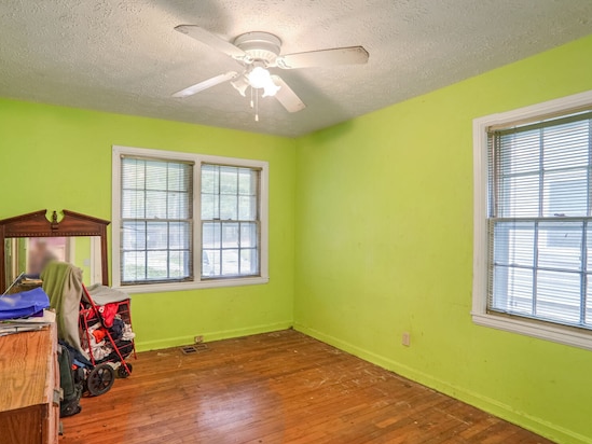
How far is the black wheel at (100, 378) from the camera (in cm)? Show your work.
Edges: (100, 363), (100, 395)
Physical size ≈ 25.6 cm
Size in the image = 395 - 363 = 32 px
Focal length ≈ 350 px
Distance = focal length × physical size / size in the image = 350 × 25.6 / 32 = 280.0 cm
